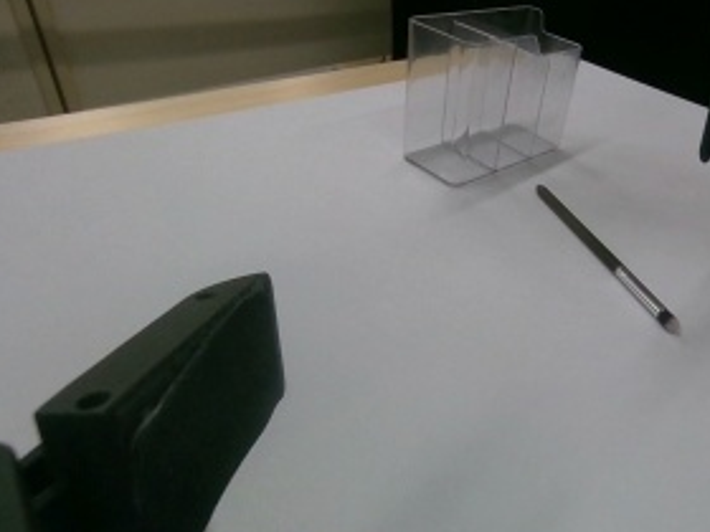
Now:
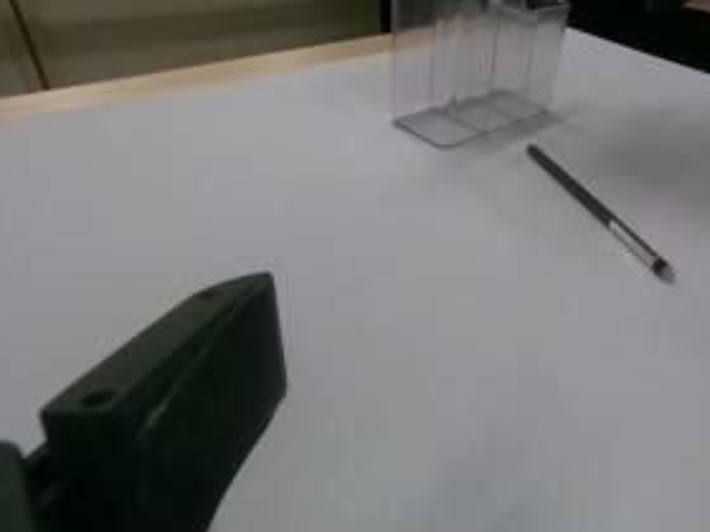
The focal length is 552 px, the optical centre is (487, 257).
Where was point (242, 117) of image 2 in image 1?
[256, 148]
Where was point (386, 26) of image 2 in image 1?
[398, 43]
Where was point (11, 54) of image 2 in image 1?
[27, 61]
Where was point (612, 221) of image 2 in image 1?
[619, 269]
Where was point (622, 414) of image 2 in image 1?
[625, 475]
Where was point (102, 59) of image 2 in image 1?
[117, 68]
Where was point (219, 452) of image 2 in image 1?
on the gripper
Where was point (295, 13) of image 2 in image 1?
[308, 27]
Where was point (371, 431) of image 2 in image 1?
[377, 488]
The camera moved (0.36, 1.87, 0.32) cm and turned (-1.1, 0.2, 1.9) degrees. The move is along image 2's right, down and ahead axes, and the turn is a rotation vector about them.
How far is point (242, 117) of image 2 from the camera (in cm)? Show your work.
Same point in image 1: (256, 148)
Lens distortion: small
Corrected for the turn = (256, 148) rotated by (1.1, -0.2, -1.9) degrees = (249, 145)
Parallax in y = 145 - 117 = 28 px
Pixels from centre = 145 - 257 = -112 px
Depth = (focal length · move down - pixels from centre · move ahead) / parallax = (552 · 1.87 - (-112) · 0.32) / 28 = (1032.24 - (-35.84)) / 28 = 1068.08 / 28 = 38.1 cm
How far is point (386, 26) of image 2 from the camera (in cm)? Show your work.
Same point in image 1: (398, 43)
Lens distortion: small
Corrected for the turn = (398, 43) rotated by (1.1, -0.2, -1.9) degrees = (388, 34)
Parallax in y = 34 - 26 = 8 px, too small to triangulate
Depth by eye ≈ 151.2 cm
